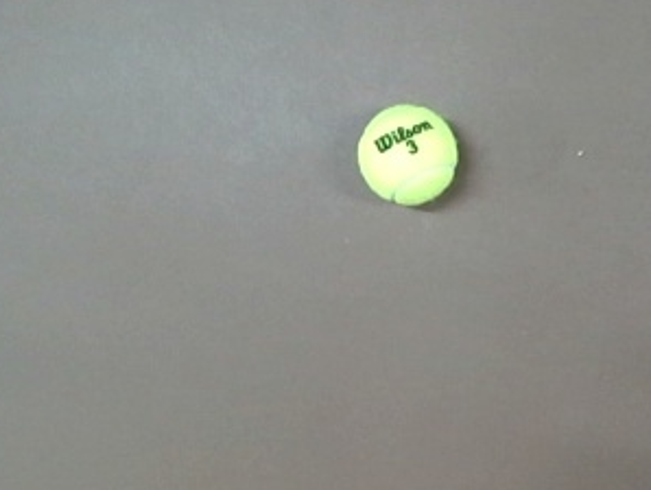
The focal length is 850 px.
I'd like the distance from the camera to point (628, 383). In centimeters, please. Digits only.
60.3
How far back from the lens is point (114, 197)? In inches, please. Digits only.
27.0
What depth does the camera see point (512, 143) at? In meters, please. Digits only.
0.617
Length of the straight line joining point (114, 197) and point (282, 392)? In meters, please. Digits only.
0.196
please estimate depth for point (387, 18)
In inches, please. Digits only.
25.0
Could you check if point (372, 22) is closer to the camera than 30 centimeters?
no
